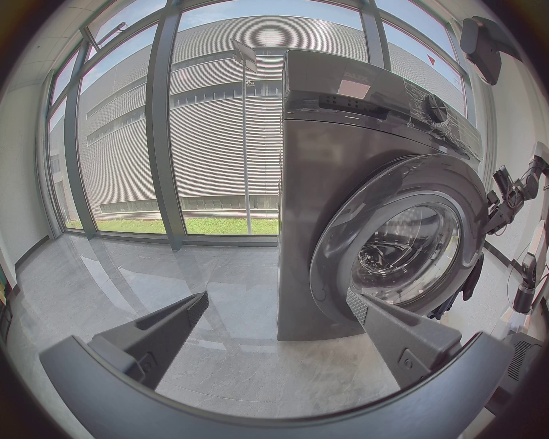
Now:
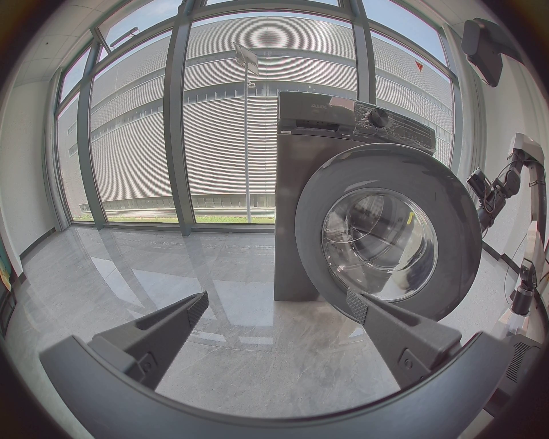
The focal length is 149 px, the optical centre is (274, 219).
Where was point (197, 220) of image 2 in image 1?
[189, 231]
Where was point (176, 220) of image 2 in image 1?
[165, 232]
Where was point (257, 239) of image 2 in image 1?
[254, 254]
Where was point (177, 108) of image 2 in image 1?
[162, 107]
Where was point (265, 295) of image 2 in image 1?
[266, 332]
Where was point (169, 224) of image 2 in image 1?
[160, 235]
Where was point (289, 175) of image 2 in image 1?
[302, 194]
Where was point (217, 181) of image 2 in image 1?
[209, 188]
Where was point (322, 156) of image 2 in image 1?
[358, 163]
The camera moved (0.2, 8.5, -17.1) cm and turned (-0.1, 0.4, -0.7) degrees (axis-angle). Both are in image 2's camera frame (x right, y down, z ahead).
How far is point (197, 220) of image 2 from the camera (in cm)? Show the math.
In image 1: (189, 231)
Lens distortion: too large to triangulate
Depth ≈ 132.9 cm
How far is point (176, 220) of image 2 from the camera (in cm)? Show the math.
In image 1: (165, 232)
Lens distortion: too large to triangulate
Depth ≈ 130.5 cm
